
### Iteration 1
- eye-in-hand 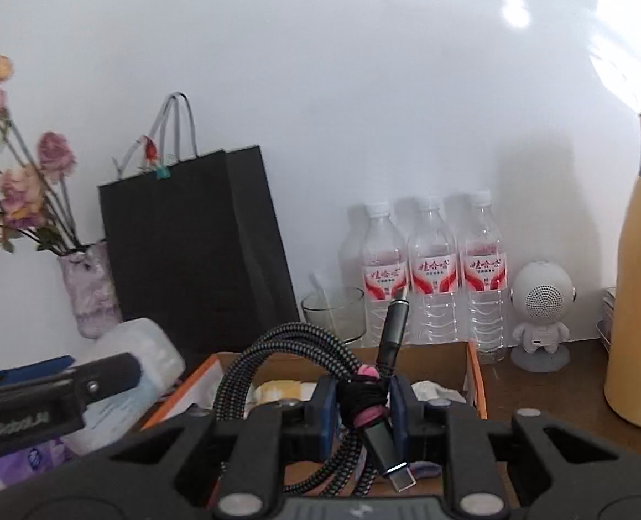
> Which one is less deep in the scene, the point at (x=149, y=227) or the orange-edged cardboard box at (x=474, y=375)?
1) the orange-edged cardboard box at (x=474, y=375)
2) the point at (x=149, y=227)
1
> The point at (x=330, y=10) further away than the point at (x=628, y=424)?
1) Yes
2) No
1

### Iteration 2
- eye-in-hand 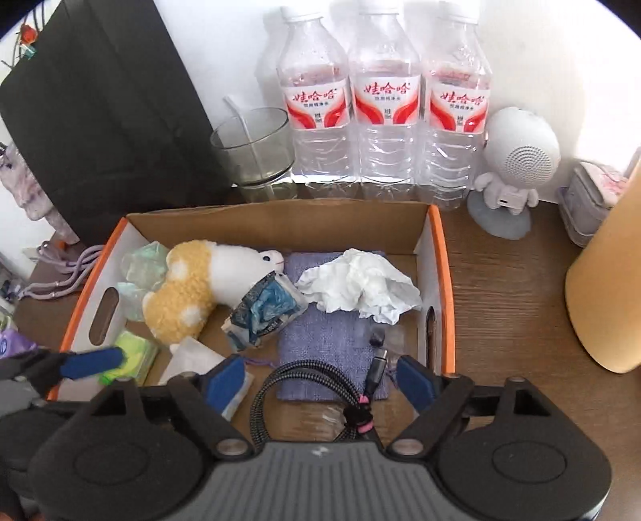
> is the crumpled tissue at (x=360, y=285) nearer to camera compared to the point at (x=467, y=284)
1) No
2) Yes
2
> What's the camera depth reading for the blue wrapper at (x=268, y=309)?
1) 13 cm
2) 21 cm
2
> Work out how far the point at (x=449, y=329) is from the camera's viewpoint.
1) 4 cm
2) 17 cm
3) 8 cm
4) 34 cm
2
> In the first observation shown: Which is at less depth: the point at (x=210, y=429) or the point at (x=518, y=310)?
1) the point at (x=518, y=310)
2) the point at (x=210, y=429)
2

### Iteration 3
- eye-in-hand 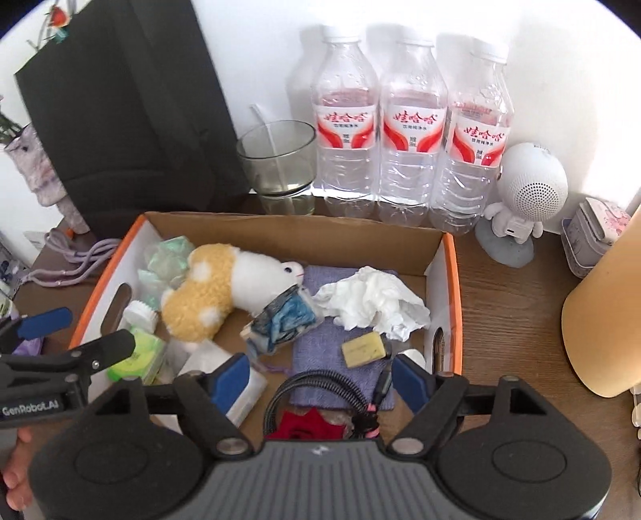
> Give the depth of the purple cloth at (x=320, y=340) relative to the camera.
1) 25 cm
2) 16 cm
1

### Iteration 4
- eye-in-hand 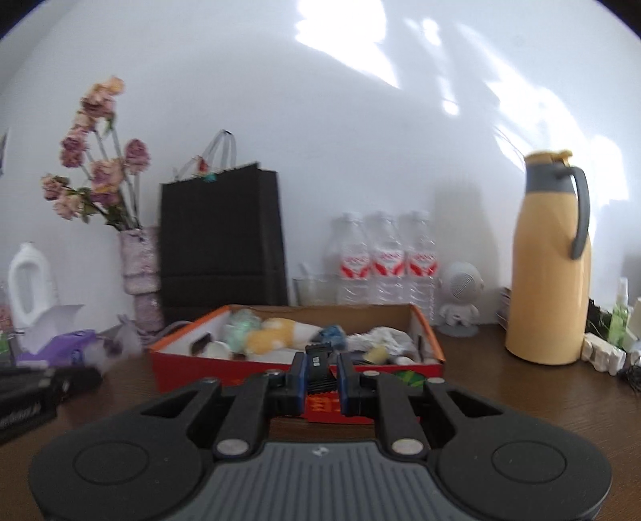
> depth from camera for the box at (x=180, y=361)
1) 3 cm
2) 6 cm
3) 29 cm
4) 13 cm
3
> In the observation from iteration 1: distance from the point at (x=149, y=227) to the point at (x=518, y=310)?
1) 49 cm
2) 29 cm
1
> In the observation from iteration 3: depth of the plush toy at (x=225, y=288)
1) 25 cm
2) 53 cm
1
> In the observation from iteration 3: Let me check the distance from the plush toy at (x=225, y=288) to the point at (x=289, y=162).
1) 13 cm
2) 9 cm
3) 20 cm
1
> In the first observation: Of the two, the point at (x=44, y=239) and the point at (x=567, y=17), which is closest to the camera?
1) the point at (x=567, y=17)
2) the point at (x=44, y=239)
1
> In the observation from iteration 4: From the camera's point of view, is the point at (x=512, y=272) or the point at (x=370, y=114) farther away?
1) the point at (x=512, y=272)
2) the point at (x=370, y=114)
2
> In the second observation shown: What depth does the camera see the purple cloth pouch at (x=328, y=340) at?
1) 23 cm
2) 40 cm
1
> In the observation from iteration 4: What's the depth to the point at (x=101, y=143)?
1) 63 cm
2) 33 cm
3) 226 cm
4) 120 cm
1
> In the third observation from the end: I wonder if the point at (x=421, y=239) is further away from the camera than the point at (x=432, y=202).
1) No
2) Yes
1
